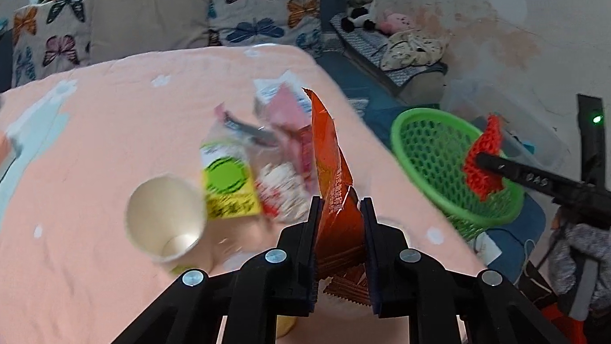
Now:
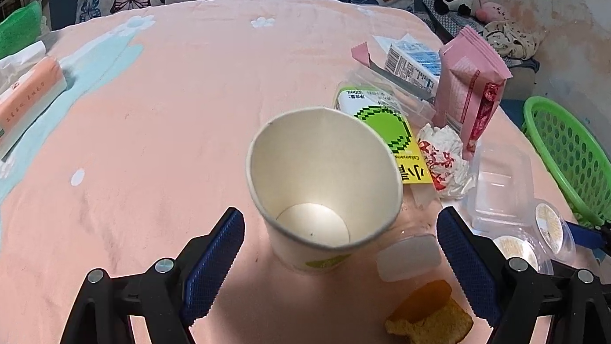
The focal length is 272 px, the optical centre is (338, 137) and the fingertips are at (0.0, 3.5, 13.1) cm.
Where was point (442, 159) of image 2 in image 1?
[271, 193]
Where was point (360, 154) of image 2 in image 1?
[192, 201]
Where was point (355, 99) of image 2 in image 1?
[209, 154]
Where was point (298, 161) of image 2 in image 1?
[165, 210]
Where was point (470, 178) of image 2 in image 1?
[304, 203]
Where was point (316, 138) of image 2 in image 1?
[170, 195]
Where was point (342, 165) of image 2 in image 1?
[188, 207]
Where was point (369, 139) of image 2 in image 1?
[193, 191]
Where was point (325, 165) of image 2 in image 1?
[180, 208]
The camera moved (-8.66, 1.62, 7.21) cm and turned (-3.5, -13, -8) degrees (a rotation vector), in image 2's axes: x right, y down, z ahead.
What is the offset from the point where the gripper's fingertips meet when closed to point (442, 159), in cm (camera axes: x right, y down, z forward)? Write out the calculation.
In image 1: (271, 193)
Lens distortion: too large to triangulate
Depth ≈ 18.7 cm
Right of the camera ≈ 7.6 cm
Down from the camera ≈ 1.6 cm
Offset = (right, down, depth) - fingertips = (7.6, 1.6, 18.7) - (0.0, 3.5, 13.1) = (7.6, -1.9, 5.6) cm
If I closed now, would that point be between the fingertips? no
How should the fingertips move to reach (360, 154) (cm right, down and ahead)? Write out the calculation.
In image 1: (192, 201)
Lens distortion: too large to triangulate
Depth ≈ 14.1 cm
Right of the camera = (x - centre x) × depth / focal length = (360 - 338) × 14.1 / 272 = 1.1 cm
Down from the camera = (y - centre y) × depth / focal length = (154 - 137) × 14.1 / 272 = 0.9 cm
Offset = (right, down, depth) - fingertips = (1.1, 0.9, 14.1) - (0.0, 3.5, 13.1) = (1.1, -2.6, 1.0) cm
If I closed now, would that point be between the fingertips? no
